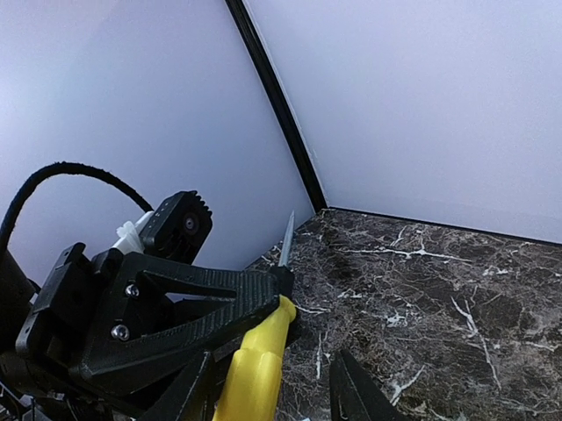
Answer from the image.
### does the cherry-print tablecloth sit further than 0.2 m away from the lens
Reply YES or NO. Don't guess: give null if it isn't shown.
null

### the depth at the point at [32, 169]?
The point at [32, 169] appears at a camera distance of 0.476 m.

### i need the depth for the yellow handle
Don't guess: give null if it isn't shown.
From the viewpoint of this photo, the yellow handle is 0.086 m away.

